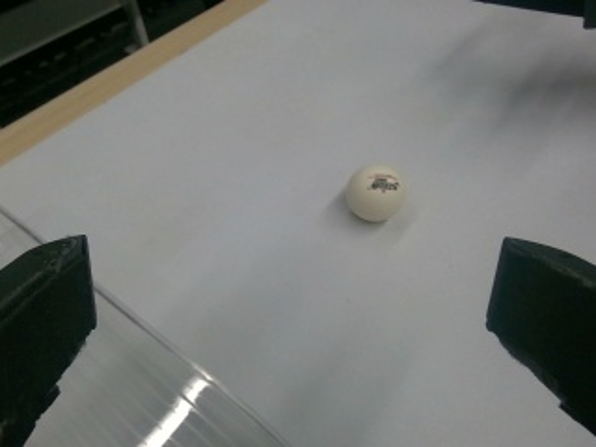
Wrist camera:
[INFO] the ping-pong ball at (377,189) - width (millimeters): 38
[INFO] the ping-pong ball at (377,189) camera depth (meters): 0.268
